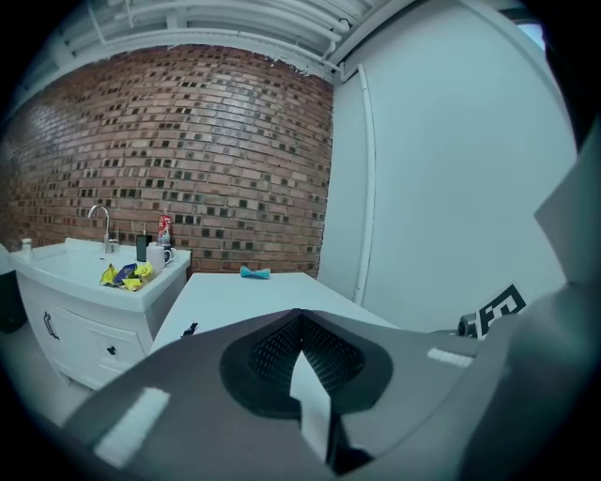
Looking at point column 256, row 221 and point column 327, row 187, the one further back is point column 327, row 187.
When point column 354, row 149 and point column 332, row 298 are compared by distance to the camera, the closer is point column 332, row 298.
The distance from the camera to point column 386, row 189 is 0.595 metres.
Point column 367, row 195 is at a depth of 0.659 metres.
